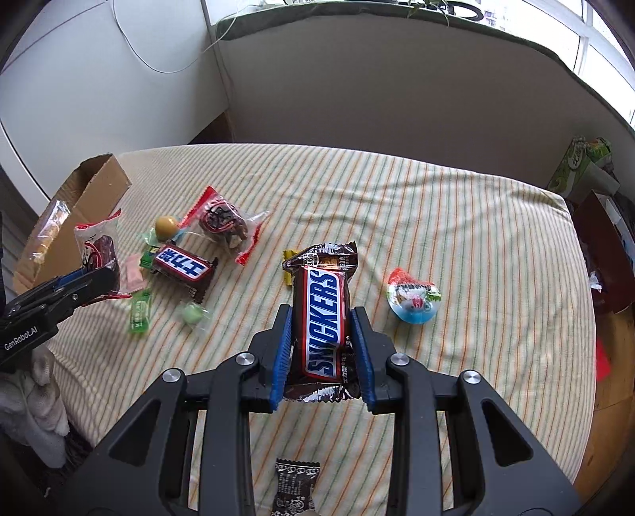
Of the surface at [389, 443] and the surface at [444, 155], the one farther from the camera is the surface at [444, 155].
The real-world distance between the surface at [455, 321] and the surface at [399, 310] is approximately 52 millimetres.
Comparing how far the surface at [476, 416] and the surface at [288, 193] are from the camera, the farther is the surface at [288, 193].
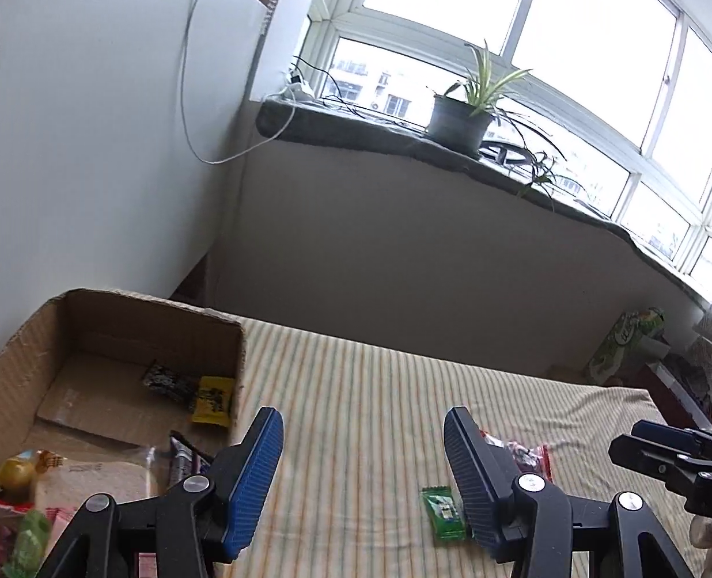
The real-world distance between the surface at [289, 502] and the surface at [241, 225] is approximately 638 millimetres.
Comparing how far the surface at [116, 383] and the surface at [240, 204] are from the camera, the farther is the surface at [240, 204].
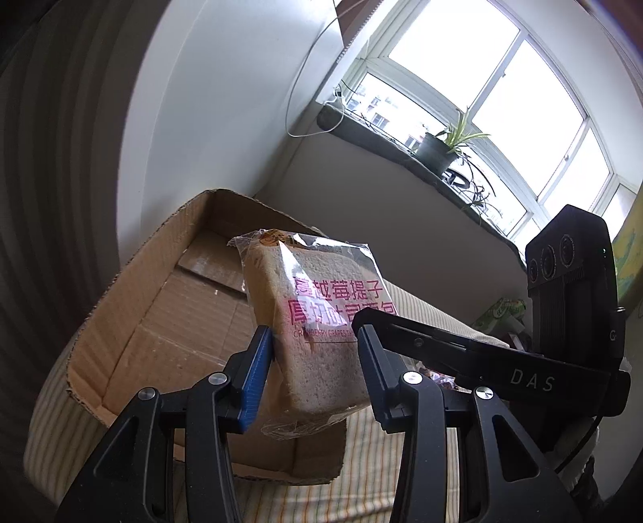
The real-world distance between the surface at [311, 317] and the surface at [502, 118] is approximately 1826 millimetres.
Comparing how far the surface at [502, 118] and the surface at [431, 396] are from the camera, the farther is the surface at [502, 118].
